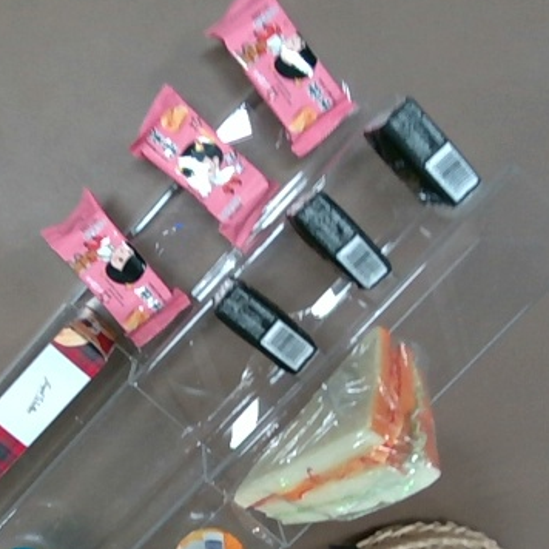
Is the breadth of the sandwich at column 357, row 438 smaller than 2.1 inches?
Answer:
no
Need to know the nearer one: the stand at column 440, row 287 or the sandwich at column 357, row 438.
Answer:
sandwich
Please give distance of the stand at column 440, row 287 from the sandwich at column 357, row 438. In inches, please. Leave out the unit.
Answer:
11.4
